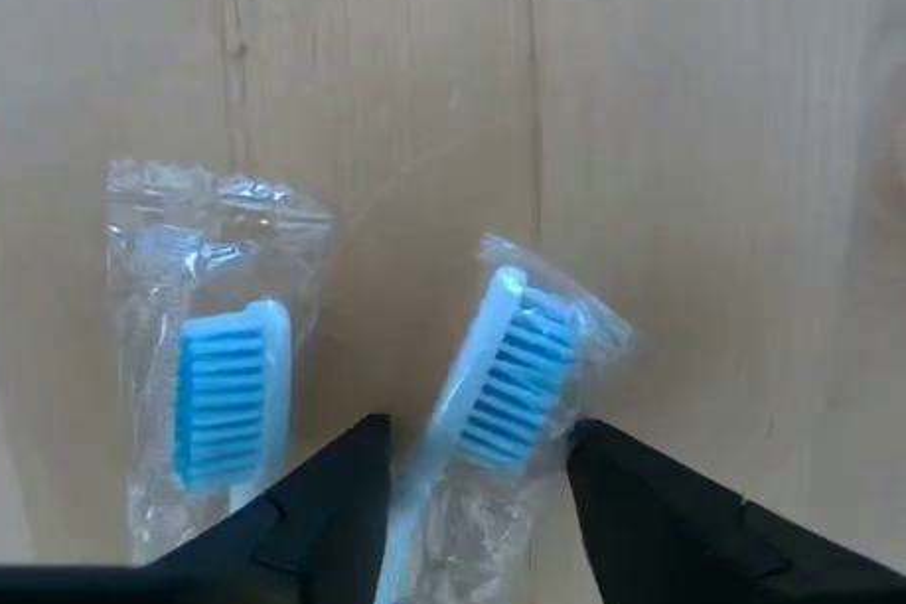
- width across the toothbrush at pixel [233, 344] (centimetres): 1.7
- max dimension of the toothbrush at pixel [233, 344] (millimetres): 28
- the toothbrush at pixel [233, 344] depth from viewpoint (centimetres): 9.4
